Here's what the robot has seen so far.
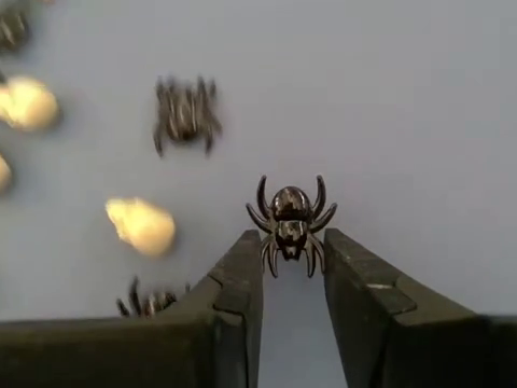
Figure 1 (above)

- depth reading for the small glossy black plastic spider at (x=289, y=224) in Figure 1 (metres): 0.105
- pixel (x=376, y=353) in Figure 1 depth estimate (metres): 0.066
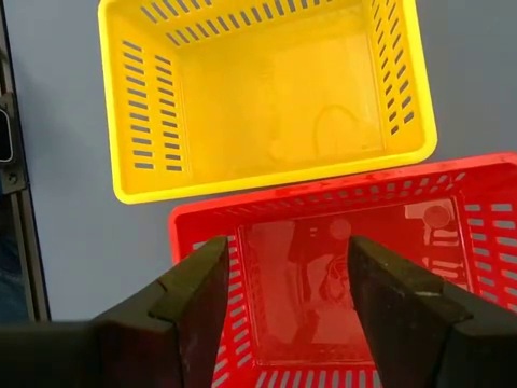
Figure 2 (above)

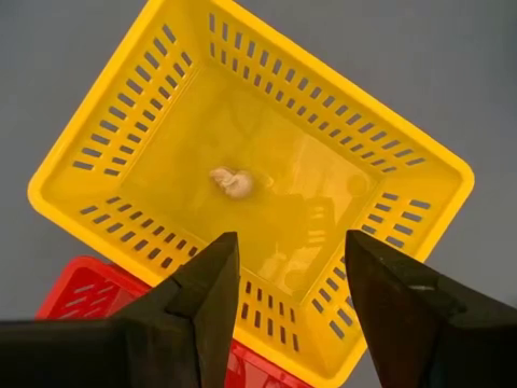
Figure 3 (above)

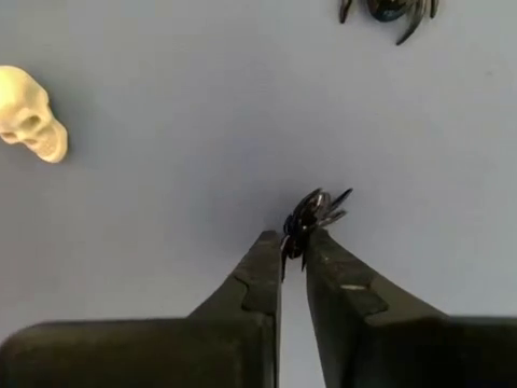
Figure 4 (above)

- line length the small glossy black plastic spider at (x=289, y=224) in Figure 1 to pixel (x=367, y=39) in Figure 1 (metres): 0.088
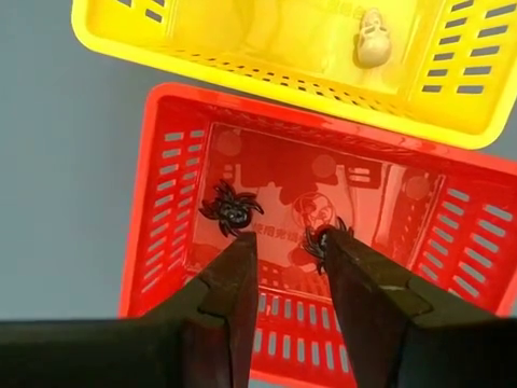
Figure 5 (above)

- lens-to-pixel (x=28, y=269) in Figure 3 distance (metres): 0.200
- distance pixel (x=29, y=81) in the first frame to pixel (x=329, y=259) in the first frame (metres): 0.124
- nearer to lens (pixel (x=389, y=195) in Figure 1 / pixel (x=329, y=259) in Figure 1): pixel (x=329, y=259) in Figure 1
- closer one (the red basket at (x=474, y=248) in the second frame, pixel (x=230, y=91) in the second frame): red basket at (x=474, y=248) in the second frame
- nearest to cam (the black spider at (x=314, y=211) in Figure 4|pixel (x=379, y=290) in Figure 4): pixel (x=379, y=290) in Figure 4
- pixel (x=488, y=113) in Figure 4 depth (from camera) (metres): 0.103
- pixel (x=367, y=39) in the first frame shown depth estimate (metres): 0.141
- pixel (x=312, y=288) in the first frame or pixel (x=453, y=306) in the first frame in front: pixel (x=453, y=306) in the first frame
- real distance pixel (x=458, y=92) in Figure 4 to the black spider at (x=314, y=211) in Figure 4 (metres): 0.054
